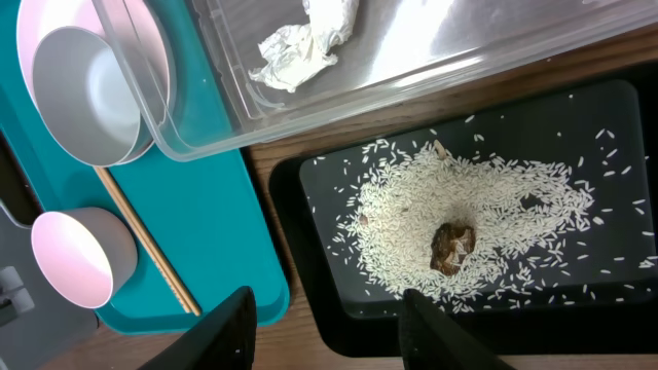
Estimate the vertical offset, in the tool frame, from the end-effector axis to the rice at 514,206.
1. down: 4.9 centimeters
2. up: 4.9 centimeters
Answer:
1
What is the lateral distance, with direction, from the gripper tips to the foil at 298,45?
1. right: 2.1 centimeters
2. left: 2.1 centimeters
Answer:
2
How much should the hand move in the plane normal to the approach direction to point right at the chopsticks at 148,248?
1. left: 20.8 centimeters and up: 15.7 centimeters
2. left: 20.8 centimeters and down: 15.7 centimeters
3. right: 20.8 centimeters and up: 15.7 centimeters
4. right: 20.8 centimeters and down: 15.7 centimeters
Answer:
2
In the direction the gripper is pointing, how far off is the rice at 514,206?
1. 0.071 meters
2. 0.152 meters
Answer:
2
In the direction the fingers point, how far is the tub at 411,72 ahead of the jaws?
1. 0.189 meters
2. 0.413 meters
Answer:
1
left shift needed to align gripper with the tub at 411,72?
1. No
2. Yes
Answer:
1
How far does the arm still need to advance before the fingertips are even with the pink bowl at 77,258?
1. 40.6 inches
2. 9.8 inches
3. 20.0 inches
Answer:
2
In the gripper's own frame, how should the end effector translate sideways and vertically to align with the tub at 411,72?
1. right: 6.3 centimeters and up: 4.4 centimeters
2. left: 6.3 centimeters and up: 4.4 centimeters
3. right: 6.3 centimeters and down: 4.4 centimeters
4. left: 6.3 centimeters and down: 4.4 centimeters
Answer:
1
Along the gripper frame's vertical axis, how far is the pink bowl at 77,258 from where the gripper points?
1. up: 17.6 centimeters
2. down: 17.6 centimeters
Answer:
2
